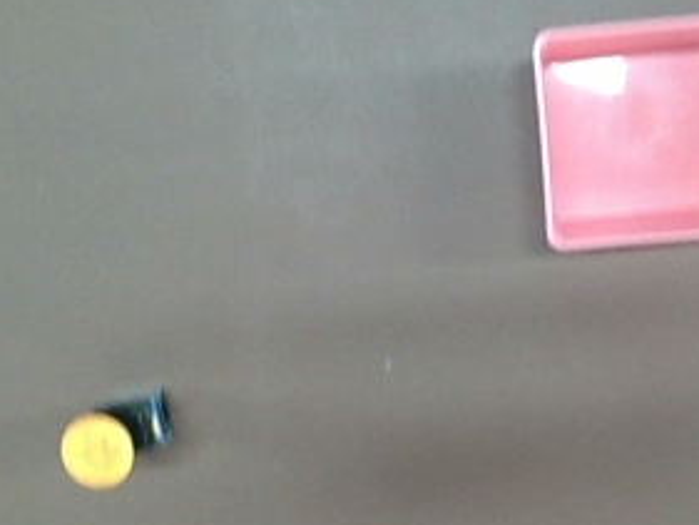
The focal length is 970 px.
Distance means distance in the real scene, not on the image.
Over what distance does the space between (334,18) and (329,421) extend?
9.30 inches

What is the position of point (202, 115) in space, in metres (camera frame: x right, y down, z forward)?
(-0.083, -0.083, 0.577)

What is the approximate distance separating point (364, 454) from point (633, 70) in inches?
10.89

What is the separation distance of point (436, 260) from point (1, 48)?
277 millimetres

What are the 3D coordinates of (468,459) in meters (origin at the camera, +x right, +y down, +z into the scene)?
(0.074, 0.121, 0.581)

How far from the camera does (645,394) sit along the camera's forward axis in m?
0.564

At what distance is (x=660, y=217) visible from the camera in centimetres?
53.0

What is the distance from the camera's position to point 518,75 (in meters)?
0.554

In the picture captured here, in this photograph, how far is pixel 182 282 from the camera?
590 millimetres

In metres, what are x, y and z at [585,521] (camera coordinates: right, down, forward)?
(0.147, 0.161, 0.577)

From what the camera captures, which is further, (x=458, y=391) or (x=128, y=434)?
(x=458, y=391)

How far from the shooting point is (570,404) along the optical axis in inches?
22.44

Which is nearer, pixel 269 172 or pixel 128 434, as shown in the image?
pixel 128 434

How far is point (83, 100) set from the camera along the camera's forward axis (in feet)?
1.918

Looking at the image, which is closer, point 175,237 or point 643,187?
point 643,187

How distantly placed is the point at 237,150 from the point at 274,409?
0.156 metres

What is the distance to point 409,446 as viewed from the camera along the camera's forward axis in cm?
58.5

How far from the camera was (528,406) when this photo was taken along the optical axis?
573 mm

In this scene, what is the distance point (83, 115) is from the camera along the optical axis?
0.586m

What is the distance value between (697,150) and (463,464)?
0.233 m

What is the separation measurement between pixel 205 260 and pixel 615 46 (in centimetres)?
26.5
